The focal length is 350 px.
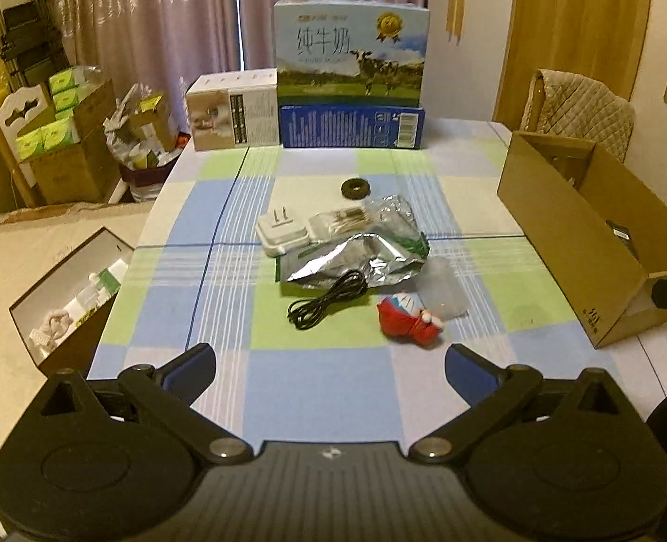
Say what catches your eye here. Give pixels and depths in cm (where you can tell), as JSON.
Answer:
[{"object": "clear plastic bag", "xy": [442, 287]}, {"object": "white plug adapter", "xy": [278, 233], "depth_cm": 45.1}, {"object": "open box", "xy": [73, 292], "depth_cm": 70.9}, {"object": "silver foil pouch", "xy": [365, 255], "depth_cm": 41.3}, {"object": "white box", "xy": [235, 113], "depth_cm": 61.3}, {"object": "coiled black cable", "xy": [326, 300]}]

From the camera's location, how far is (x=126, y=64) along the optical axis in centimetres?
130.2

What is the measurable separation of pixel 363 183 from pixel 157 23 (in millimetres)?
1479

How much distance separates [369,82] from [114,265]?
720 millimetres

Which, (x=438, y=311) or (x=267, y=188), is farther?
(x=267, y=188)

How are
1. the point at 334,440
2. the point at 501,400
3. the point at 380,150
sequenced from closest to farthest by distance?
1. the point at 501,400
2. the point at 334,440
3. the point at 380,150

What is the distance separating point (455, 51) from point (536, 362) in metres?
1.11

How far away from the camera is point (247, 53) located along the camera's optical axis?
136.6cm

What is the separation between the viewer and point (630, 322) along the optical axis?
12.35 inches

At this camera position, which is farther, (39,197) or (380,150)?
(39,197)

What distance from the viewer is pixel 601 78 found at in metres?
0.68

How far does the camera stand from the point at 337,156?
65.0 cm

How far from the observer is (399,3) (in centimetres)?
116.3

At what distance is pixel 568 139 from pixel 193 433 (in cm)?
67.2

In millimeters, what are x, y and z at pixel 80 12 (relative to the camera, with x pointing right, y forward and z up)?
(-1286, 1045, 1298)

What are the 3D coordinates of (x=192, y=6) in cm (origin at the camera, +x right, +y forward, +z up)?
(-64.1, 116.3, 119.2)

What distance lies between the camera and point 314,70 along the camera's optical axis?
0.56 metres

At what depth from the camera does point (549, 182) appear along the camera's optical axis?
1.362 ft
